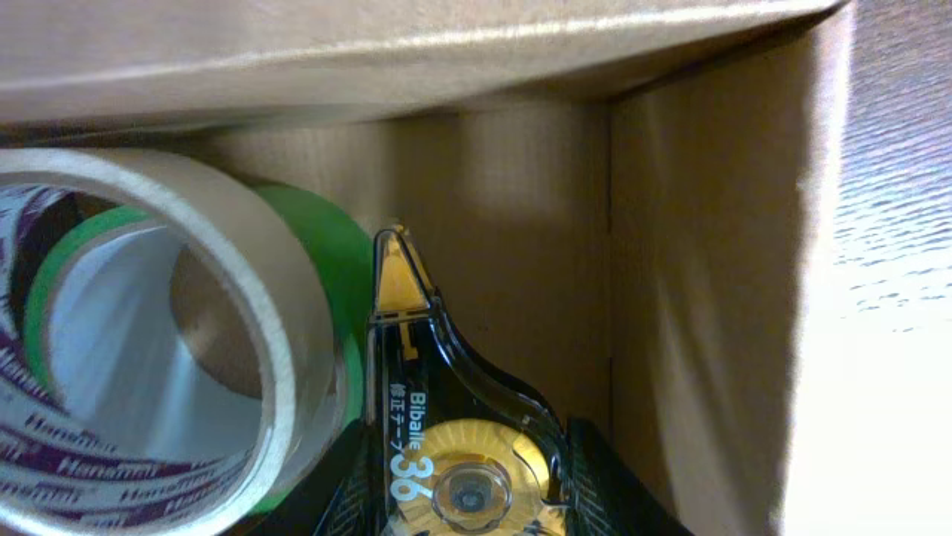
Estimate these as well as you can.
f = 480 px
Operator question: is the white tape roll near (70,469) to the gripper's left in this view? yes
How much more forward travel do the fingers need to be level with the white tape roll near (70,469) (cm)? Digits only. 1.6
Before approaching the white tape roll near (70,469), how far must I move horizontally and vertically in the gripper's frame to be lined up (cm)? 10.1 to the left, then 2.5 down
